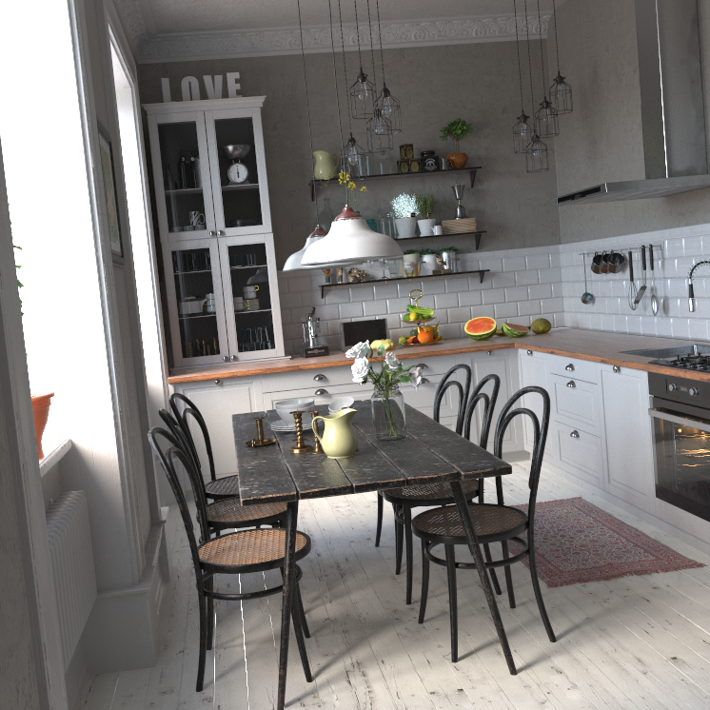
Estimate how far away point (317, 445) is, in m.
3.26
